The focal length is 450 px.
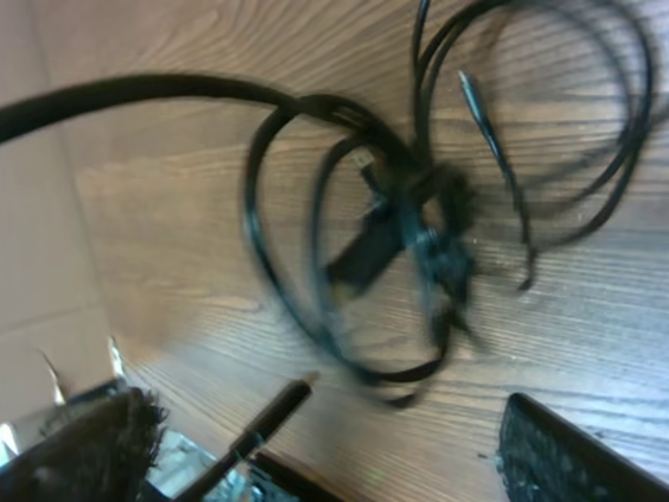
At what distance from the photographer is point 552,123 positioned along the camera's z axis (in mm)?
244

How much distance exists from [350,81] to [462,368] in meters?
0.223

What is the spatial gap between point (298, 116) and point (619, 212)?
238 millimetres

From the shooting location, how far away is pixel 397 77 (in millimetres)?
301

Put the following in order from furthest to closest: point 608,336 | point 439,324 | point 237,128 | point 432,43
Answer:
point 237,128
point 439,324
point 432,43
point 608,336

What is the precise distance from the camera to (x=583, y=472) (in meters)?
0.068

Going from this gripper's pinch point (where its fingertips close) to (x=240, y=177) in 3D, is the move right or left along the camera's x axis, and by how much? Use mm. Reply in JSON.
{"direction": "left", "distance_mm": 92}

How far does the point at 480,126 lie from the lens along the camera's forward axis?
272 millimetres

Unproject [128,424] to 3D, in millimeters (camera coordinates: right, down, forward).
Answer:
(-36, 31, 80)

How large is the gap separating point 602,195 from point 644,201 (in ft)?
0.062

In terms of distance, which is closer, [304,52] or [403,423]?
[304,52]

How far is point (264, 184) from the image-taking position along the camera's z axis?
0.421 metres

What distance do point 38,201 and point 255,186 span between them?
0.500 meters

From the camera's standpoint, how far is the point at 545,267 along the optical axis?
10.50 inches

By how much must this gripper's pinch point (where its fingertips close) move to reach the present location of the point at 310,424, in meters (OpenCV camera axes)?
(-0.025, 0.146, 0.375)

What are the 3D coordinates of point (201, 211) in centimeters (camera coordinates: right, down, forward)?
(-14.9, -4.5, 50.7)

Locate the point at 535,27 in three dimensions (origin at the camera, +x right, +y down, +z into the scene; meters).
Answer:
(0.107, -0.119, 0.238)

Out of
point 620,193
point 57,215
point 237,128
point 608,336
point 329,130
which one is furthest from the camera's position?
point 57,215

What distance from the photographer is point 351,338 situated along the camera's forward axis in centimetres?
39.5

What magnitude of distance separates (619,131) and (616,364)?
12.8cm

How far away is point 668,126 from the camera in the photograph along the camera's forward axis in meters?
0.211

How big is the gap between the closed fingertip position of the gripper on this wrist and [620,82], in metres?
0.221

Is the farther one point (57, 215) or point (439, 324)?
point (57, 215)

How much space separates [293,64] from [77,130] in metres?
0.499

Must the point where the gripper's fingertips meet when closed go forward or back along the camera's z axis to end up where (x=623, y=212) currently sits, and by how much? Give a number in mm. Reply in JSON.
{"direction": "forward", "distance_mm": 137}

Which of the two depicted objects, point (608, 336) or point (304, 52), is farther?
point (304, 52)

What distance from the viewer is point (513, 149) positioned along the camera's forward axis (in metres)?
0.262
